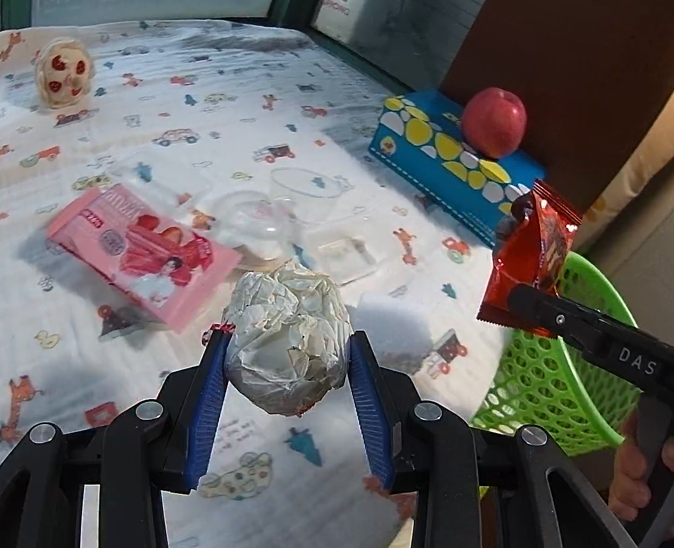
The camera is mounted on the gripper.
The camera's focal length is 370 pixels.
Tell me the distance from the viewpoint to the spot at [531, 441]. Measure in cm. 6.9
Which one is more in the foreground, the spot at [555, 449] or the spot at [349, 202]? spot at [555, 449]
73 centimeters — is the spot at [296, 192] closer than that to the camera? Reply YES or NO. YES.
